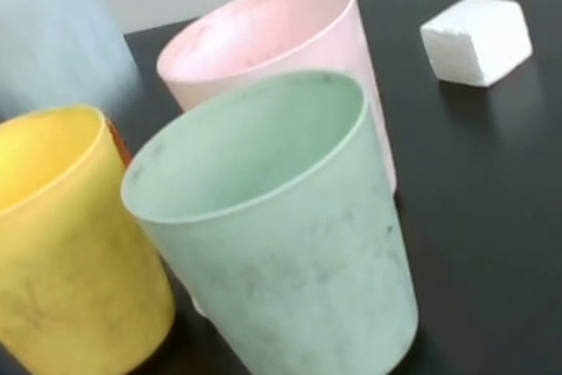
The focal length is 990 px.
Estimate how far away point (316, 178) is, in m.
0.24
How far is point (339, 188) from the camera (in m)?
0.25
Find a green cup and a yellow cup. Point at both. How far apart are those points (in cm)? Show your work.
Green cup: pixel (255, 176), depth ≈ 31.6 cm
Yellow cup: pixel (61, 288), depth ≈ 31.6 cm
Gap across the image ≈ 7.1 cm
Depth gap = 31.6 − 31.6 = 0.0 cm
Total distance = √(gap across the image² + depth gap²) = √(7.1² + 0.0²) = 7.1 cm
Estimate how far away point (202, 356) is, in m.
0.33
